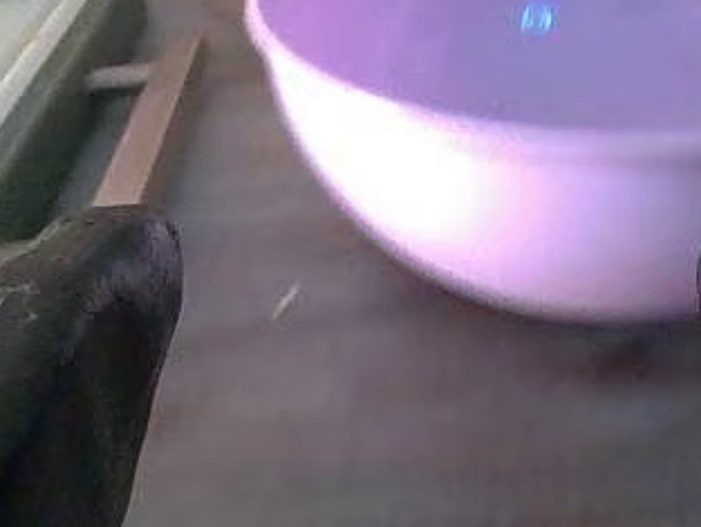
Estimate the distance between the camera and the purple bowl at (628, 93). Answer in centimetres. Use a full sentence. The distance between the lens and the purple bowl at (628, 93) is 21.9 centimeters.
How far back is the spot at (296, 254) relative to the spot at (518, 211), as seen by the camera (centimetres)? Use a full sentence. The depth offset of the spot at (296, 254) relative to the spot at (518, 211) is 7.5 centimeters.
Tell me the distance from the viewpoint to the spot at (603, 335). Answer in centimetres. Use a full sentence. Seen from the camera, the spot at (603, 335) lies at a depth of 17.9 centimeters.
